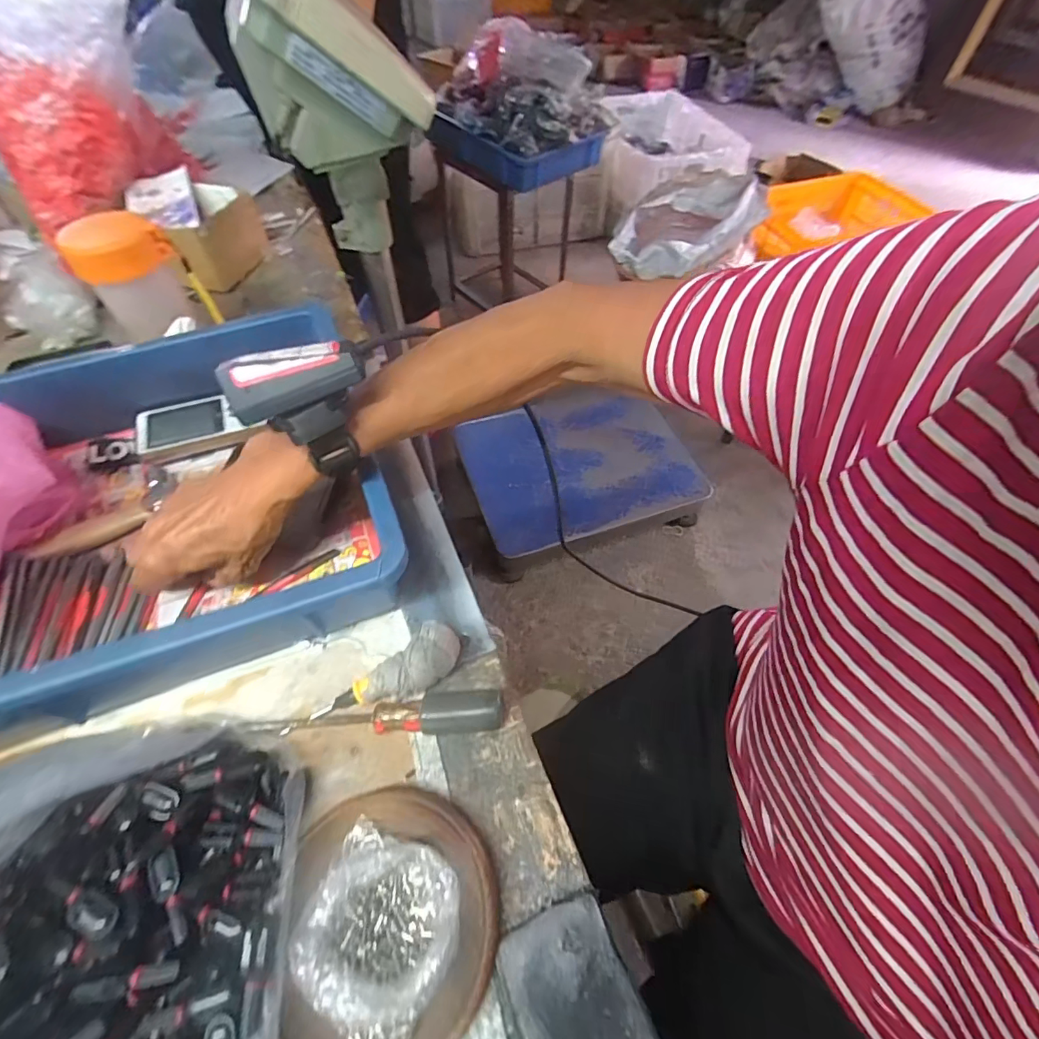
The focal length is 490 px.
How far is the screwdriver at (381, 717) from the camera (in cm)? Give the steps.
Edges: (242, 727), (506, 708)
Physical span across the line of sight ≈ 16.5 cm
Span in pixels = √((506 − 242)² + (727 − 708)²) = 265 px
Distance = focal length × physical span / span in pixels = 490 × 16.5 / 265 = 30.5 cm
